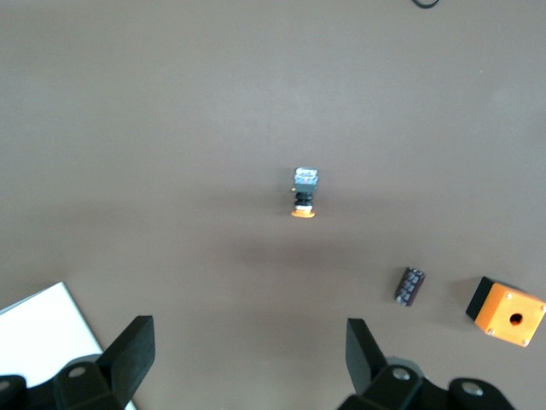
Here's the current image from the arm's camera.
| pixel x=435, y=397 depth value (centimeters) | 10 |
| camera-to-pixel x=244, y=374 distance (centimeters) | 63 |
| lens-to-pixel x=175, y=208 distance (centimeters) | 58 |
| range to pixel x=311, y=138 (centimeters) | 55 |
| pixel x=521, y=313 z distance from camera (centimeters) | 52 |
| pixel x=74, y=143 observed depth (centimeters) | 57 |
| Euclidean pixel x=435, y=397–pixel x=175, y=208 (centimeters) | 53 |
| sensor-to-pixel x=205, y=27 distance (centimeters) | 52 |
